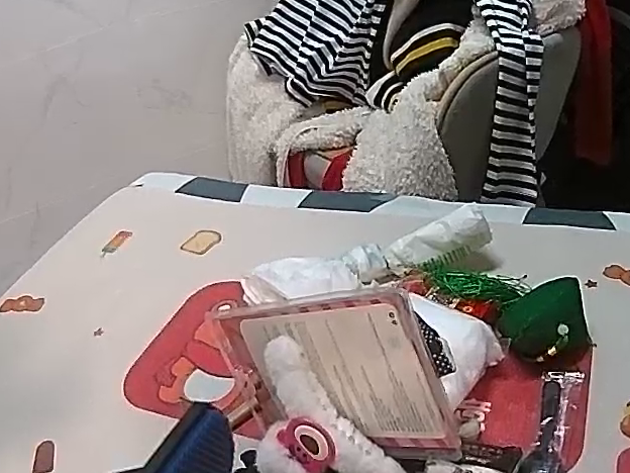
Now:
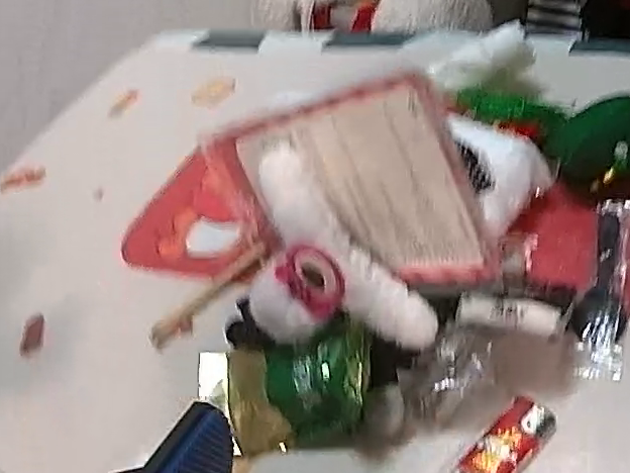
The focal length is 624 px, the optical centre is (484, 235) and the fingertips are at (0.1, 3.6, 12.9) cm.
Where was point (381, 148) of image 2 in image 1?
[364, 344]
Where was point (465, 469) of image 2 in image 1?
out of view
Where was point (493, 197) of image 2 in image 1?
[453, 377]
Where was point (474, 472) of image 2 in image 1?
out of view
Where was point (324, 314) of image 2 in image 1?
[317, 472]
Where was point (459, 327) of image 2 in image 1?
out of view
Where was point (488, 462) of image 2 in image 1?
out of view
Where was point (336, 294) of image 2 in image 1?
[328, 458]
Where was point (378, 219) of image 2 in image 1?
[360, 398]
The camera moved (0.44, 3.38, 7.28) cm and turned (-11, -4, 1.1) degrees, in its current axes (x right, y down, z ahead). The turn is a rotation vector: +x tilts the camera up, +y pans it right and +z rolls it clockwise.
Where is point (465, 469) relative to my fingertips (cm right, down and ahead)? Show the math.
Same point in image 1: out of view, so can't triangulate
Depth ≈ 26.9 cm
Right of the camera ≈ -0.9 cm
Down from the camera ≈ 10.6 cm
Offset = (right, down, depth) - fingertips = (-0.9, 10.6, 26.9) - (0.1, 3.6, 12.9) = (-1.0, 7.0, 14.0) cm
Would the fingertips close on that exact spot? no
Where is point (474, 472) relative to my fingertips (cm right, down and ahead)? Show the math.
Same point in image 1: out of view, so can't triangulate
Depth ≈ 26.8 cm
Right of the camera ≈ -0.5 cm
Down from the camera ≈ 10.7 cm
Offset = (right, down, depth) - fingertips = (-0.5, 10.7, 26.8) - (0.1, 3.6, 12.9) = (-0.6, 7.1, 13.9) cm
Would the fingertips close on that exact spot? no
